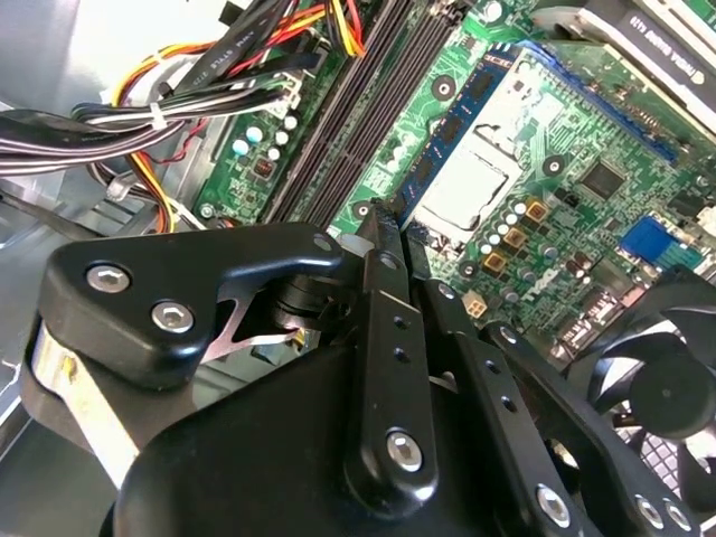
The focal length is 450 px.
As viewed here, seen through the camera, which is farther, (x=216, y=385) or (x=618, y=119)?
(x=216, y=385)

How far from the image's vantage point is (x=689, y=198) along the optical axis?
0.797ft

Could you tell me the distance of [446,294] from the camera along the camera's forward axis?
12.6cm

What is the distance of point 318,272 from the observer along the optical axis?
0.108 metres

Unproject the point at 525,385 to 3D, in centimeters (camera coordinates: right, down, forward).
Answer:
(4.1, 2.9, 10.7)

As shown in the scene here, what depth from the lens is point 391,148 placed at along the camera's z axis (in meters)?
0.229

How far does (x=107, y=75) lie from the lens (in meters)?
0.227

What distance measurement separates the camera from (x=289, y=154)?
222 millimetres

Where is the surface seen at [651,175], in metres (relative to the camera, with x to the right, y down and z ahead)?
(0.163, -0.050, 0.242)

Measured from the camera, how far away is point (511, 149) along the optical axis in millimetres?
229

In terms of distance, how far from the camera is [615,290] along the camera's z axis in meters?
0.270

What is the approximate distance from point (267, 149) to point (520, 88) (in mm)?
128

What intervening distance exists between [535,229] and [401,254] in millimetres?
152

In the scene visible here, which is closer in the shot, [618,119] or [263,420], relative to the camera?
[263,420]

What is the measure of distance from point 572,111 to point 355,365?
0.204 meters

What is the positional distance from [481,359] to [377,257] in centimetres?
4.2

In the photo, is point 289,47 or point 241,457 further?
point 289,47
